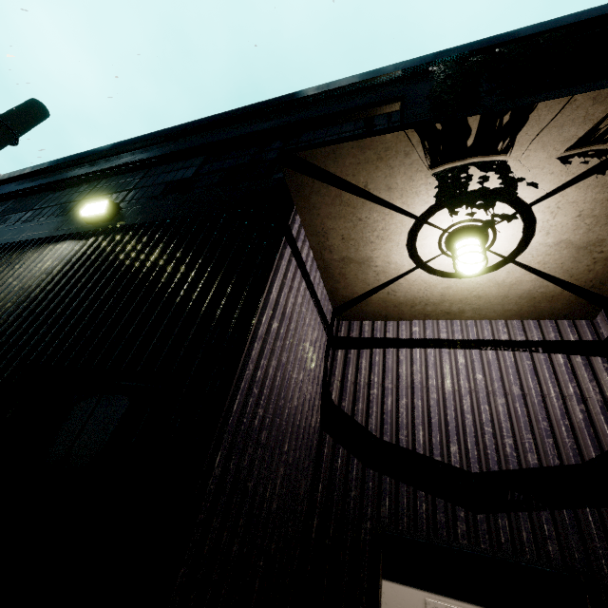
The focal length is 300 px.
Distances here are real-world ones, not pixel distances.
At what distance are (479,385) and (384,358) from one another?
3.53 feet

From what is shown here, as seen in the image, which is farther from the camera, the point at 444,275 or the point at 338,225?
the point at 444,275

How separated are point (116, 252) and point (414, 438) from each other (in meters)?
3.92

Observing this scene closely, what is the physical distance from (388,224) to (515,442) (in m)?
2.46

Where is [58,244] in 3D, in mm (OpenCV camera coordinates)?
(-3332, -806, 4125)

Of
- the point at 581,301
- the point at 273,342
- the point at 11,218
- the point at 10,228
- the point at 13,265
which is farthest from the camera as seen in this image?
the point at 11,218

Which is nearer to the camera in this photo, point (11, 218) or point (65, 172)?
point (11, 218)

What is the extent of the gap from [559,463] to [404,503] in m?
1.45

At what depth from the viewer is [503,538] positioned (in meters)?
2.58

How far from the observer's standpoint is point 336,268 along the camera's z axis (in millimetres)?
3604

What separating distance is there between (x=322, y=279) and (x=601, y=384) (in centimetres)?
307

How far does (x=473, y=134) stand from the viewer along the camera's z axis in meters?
2.21

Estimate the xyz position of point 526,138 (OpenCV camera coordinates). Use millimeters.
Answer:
(1586, -1180, 2164)

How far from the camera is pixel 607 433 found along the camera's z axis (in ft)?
9.21

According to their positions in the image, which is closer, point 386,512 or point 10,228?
point 386,512

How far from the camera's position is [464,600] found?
2.54 metres

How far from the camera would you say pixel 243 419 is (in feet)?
6.70

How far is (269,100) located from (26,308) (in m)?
4.41

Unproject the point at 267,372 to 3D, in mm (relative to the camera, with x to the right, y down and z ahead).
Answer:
(-286, 539, 2379)

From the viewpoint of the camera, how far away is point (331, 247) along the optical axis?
3.36 metres

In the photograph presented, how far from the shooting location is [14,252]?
442 centimetres

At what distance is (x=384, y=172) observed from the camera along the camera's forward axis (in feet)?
8.42

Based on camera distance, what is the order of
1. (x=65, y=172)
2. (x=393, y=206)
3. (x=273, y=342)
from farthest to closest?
(x=65, y=172) > (x=393, y=206) > (x=273, y=342)
